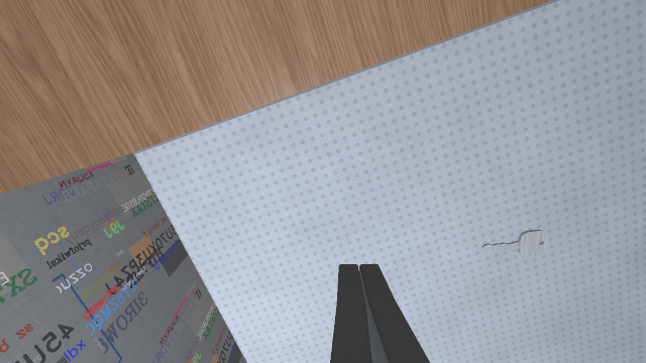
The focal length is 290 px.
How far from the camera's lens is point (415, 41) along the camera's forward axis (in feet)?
2.601

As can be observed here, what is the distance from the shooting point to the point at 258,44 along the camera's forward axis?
78.9cm

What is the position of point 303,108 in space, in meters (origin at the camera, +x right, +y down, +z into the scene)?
(-0.016, -0.059, 0.231)

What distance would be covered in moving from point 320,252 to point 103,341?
356mm

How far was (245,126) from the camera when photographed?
235mm

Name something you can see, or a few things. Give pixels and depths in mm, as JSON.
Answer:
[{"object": "key", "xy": [523, 244], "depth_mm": 266}]

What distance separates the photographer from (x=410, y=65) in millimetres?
223

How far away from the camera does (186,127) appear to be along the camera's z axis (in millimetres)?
848

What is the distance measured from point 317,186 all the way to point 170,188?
0.127m

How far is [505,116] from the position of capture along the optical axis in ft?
0.773

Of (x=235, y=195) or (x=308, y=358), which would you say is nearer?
(x=235, y=195)

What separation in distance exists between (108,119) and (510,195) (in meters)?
0.998

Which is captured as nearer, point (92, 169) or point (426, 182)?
point (426, 182)

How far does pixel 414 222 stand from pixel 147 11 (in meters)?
0.884

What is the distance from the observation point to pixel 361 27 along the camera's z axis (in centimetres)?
78.1

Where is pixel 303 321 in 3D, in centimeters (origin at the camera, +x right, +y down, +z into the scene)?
(-2.0, 14.0, 29.0)

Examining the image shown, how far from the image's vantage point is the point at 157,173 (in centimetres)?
24.5

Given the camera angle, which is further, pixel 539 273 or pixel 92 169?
pixel 92 169
